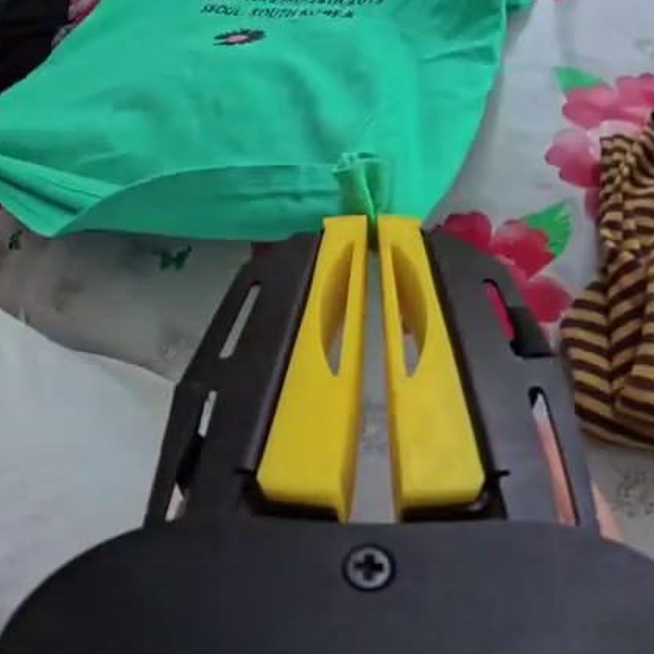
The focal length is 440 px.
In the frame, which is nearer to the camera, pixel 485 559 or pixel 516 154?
pixel 485 559

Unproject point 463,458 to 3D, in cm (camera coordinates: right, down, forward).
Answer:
(2.1, 2.1, 6.7)

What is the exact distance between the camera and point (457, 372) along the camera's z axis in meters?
0.078

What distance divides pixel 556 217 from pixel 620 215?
0.197 ft

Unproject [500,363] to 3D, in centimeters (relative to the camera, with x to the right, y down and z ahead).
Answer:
(3.2, 0.7, 7.7)

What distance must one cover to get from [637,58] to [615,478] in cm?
38.7

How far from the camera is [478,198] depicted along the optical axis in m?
0.332

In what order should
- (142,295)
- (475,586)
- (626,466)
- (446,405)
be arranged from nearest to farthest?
(475,586)
(446,405)
(626,466)
(142,295)

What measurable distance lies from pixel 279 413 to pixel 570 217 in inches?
12.48

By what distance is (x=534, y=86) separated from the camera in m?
0.338

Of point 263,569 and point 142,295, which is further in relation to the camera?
point 142,295

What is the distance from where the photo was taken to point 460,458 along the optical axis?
2.62 inches

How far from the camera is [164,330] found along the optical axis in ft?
1.287

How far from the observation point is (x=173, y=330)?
388 mm

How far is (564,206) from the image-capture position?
0.306 m

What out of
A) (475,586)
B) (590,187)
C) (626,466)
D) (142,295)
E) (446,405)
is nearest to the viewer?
(475,586)

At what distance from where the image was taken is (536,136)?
1.072 feet

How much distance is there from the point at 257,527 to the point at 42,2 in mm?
1068

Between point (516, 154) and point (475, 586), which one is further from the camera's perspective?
point (516, 154)

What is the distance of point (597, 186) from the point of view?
0.984 ft

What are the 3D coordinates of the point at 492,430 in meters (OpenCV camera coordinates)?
(0.027, 0.018, 0.069)

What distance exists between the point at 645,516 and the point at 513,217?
244 mm

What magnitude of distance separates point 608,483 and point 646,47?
16.19 inches
